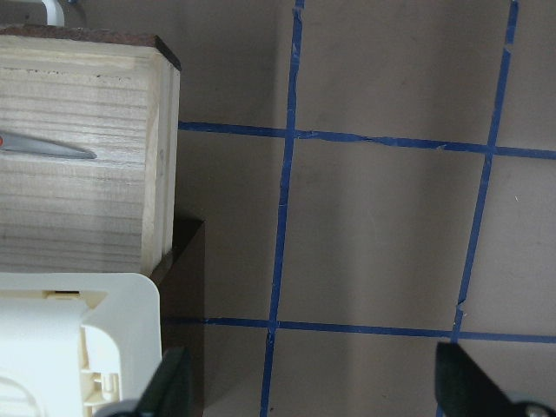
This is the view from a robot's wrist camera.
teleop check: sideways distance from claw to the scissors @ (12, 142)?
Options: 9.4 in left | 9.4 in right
9.4 in left
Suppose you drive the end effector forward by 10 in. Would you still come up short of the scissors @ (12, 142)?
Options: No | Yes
No
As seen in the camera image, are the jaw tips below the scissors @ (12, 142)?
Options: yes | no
yes
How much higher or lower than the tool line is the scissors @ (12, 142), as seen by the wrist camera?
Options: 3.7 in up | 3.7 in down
3.7 in up
